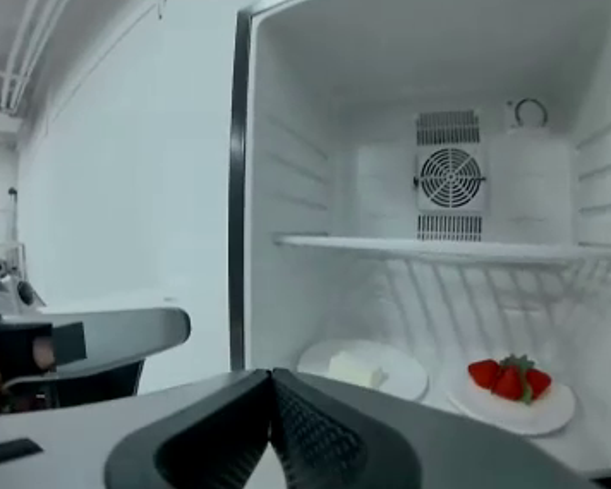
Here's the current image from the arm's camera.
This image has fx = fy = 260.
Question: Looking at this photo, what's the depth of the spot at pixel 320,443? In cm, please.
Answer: The spot at pixel 320,443 sits about 7.5 centimeters away.

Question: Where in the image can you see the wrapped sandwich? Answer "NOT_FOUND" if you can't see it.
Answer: NOT_FOUND

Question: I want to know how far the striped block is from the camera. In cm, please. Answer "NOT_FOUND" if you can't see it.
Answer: NOT_FOUND

